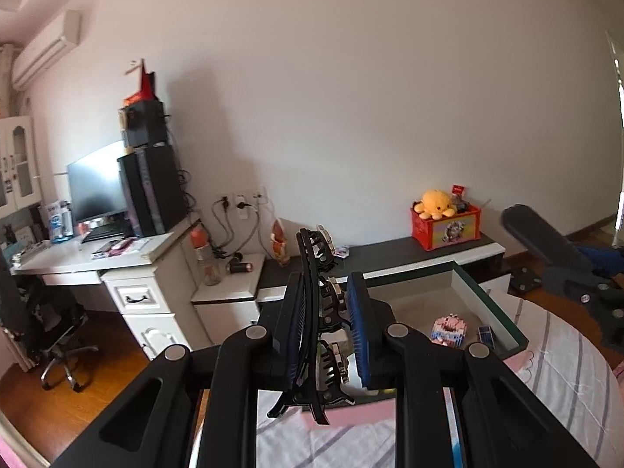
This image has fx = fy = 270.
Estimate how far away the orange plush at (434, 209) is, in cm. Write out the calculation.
Physical size ≈ 14.6 cm
Edge pixels: (429, 190), (437, 220)
Apparent size = √((437 - 429)² + (220 - 190)²) = 31 px
Distance from the camera = focal length × physical size / apparent size = 270 × 14.6 / 31 = 127.2 cm
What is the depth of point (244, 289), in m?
1.065
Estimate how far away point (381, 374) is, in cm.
6.5
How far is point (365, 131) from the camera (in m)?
1.262
